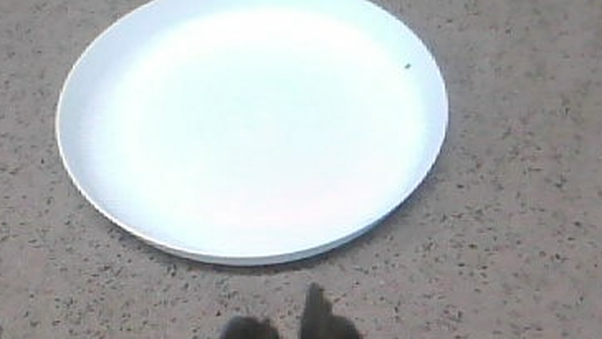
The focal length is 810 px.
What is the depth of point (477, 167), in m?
0.383
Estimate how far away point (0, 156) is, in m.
0.394
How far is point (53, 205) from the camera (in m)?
0.375
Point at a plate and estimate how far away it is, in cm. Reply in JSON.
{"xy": [247, 121], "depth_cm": 40.5}
